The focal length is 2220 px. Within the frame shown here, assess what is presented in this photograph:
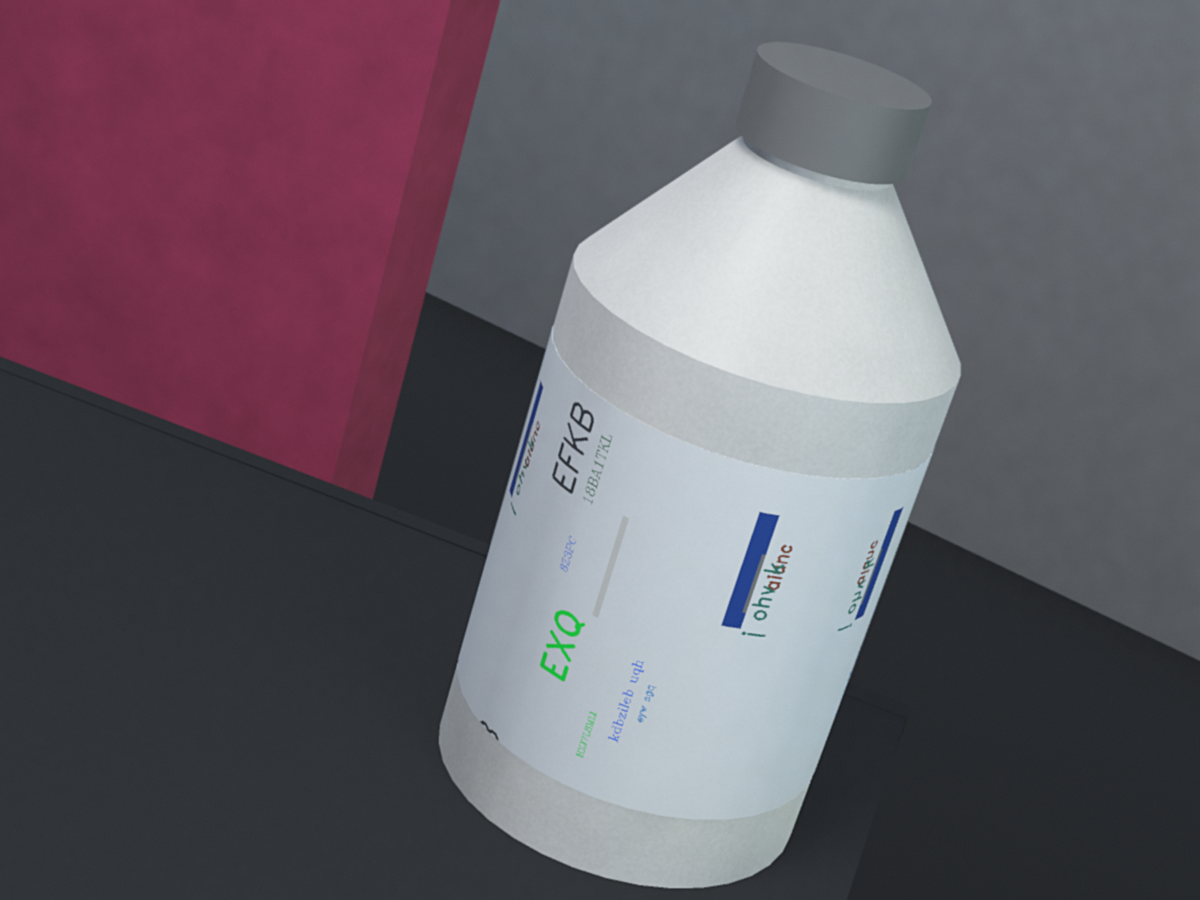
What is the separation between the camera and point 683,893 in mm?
392

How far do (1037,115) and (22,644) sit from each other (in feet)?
10.634

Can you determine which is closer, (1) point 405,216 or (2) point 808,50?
(2) point 808,50

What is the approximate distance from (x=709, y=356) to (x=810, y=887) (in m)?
0.110

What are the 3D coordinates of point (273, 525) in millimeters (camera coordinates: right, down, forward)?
(-69, 16, 472)

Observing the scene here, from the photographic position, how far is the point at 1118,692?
341.2 centimetres

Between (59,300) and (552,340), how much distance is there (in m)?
1.456

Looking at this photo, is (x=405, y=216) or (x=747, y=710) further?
(x=405, y=216)

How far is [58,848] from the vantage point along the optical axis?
35.6cm

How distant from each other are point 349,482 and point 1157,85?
2002mm

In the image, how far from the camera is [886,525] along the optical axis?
375 millimetres

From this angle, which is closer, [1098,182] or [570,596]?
[570,596]

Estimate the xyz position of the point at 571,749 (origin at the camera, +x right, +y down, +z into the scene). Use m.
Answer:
(-0.005, 0.052, 0.382)

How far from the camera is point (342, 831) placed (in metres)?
0.381

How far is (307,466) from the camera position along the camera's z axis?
5.752 ft

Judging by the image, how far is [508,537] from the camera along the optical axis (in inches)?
15.31

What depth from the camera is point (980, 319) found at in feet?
11.899
